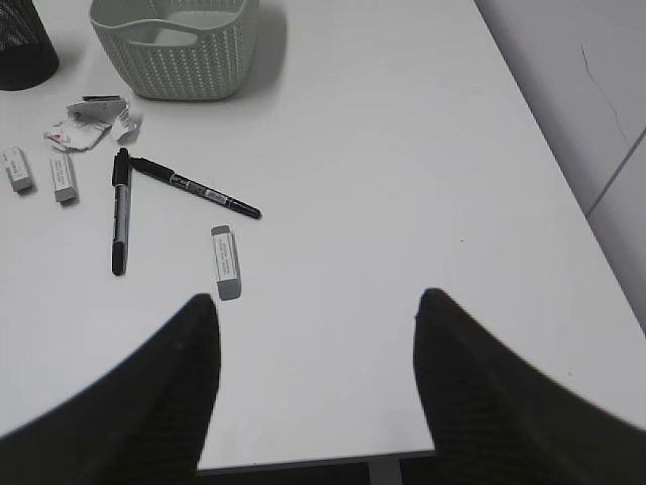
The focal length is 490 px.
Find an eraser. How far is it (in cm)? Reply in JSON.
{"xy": [14, 161], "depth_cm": 45.9}
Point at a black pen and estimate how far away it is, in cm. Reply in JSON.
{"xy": [142, 166], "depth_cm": 46.2}
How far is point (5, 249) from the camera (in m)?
0.412
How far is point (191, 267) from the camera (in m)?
0.401
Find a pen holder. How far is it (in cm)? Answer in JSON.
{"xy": [27, 55], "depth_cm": 52.7}
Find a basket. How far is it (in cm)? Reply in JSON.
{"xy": [174, 50], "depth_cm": 46.4}
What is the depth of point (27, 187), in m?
0.452
